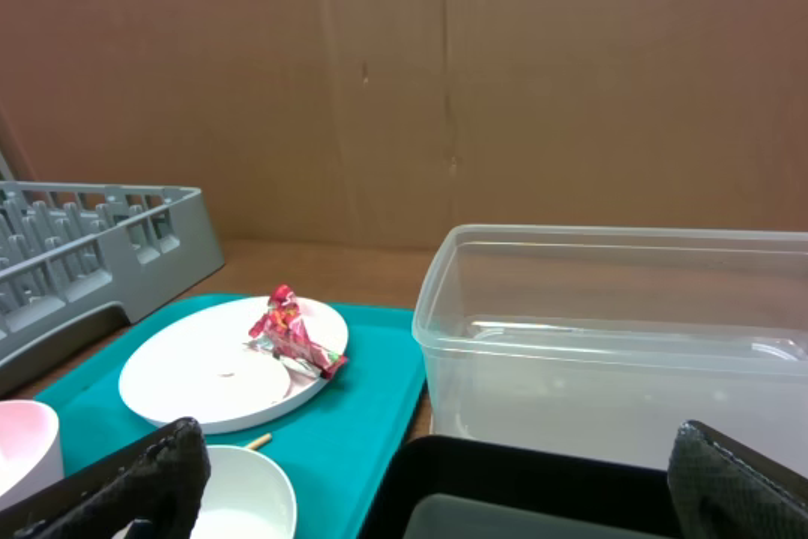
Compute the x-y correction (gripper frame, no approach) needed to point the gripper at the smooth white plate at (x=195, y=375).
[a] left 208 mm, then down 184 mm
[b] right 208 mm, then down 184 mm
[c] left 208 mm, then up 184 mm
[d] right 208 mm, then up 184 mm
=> [a]
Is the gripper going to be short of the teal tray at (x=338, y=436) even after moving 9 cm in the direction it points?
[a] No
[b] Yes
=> [b]
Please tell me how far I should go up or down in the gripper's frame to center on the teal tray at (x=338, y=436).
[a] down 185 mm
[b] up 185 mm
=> [a]
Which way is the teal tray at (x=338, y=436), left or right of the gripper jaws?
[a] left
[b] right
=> [a]
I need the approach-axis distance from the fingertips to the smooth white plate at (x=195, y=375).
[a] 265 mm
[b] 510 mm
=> [a]
